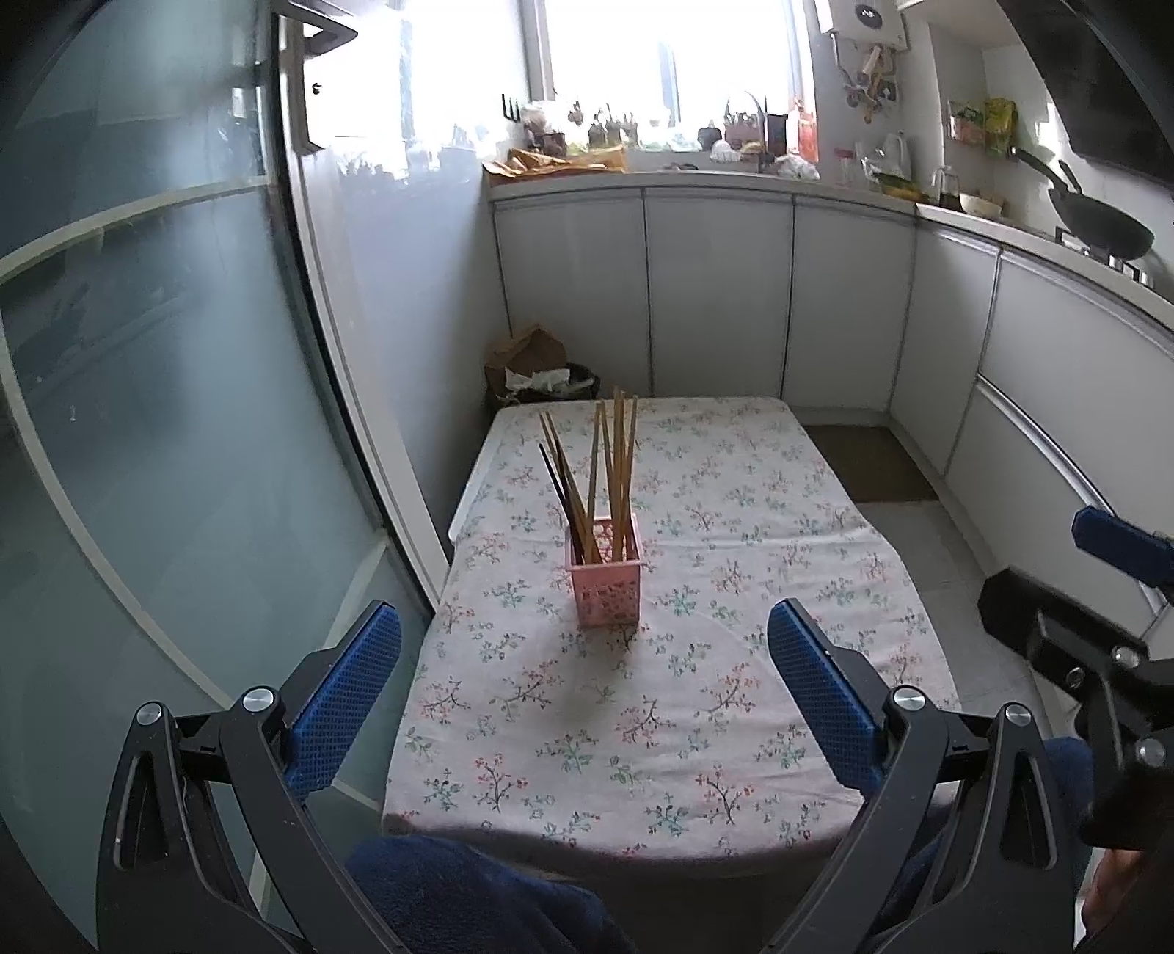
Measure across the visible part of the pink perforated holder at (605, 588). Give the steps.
Real size ≈ 11.8 cm
Edges: (602, 518), (607, 624)
Apparent size = √((607 − 602)² + (624 − 518)²) = 106 px
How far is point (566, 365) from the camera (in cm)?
112.7
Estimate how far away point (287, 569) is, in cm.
30.3
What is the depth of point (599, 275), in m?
1.125
